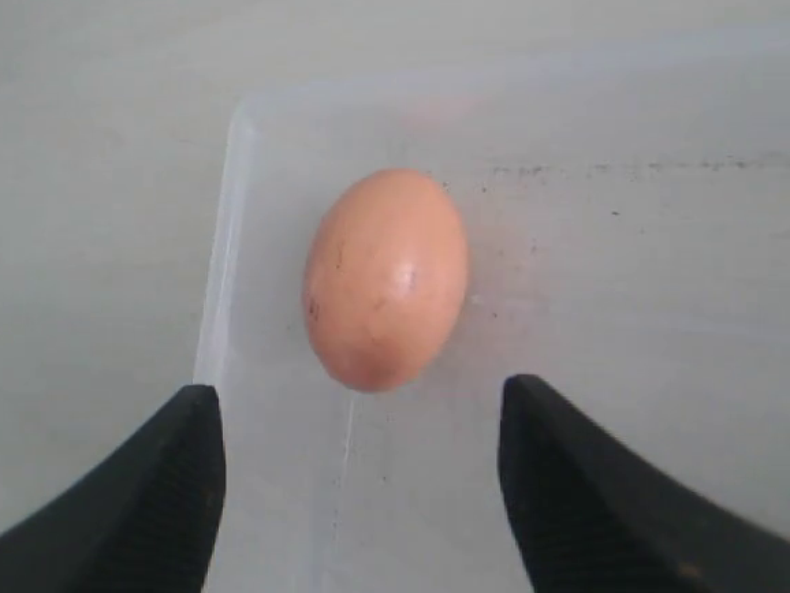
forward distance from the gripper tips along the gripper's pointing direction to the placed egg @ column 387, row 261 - 4.4 centimeters
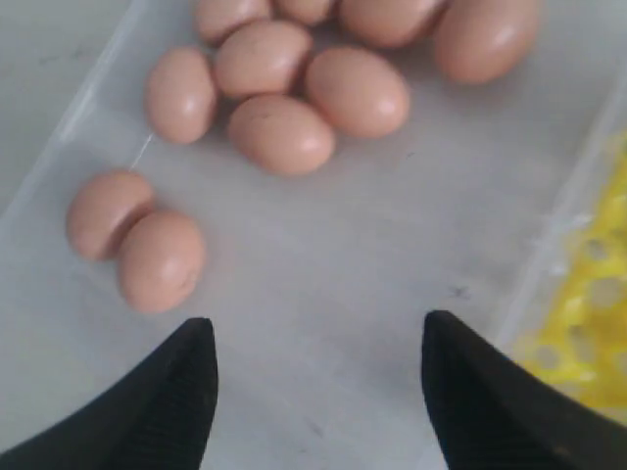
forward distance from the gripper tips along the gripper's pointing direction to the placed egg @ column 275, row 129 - 14.4 centimeters
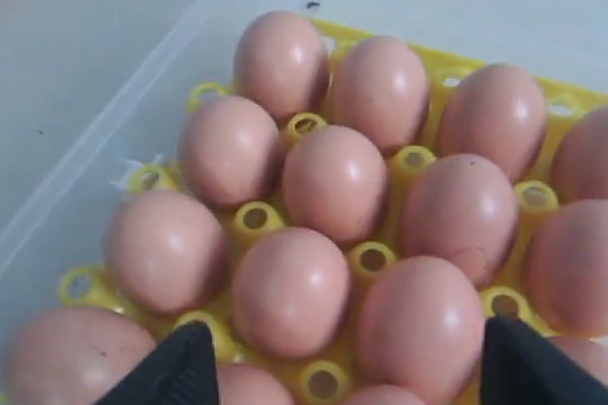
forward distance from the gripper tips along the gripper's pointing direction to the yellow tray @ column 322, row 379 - 7.5 centimeters
